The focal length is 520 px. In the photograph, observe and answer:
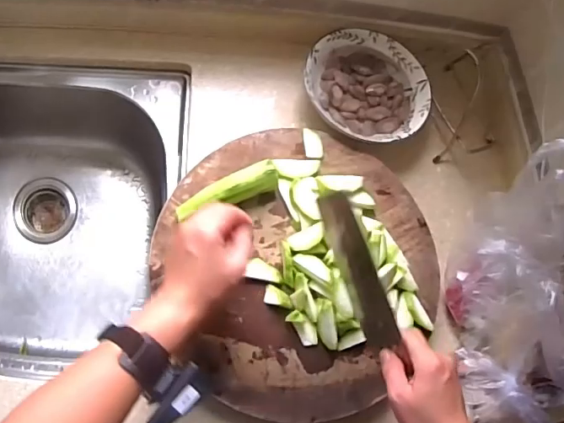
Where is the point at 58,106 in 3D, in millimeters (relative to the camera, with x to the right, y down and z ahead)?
(-390, -172, 831)

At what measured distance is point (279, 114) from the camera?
67.0 centimetres

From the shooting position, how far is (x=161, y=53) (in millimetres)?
680

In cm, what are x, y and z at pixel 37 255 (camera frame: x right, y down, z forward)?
(-39.3, 8.0, 77.1)

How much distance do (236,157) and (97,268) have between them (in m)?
0.333

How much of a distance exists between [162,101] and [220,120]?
0.096 metres

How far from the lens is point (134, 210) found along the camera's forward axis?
2.680ft

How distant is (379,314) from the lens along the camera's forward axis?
0.476 meters

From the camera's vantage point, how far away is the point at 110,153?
0.838 meters

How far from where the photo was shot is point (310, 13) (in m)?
0.680

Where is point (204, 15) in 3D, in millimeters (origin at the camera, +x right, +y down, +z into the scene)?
(-107, -264, 665)

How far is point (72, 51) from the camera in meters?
0.670

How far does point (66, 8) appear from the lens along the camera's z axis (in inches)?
25.01

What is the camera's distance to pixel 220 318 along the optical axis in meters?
0.544
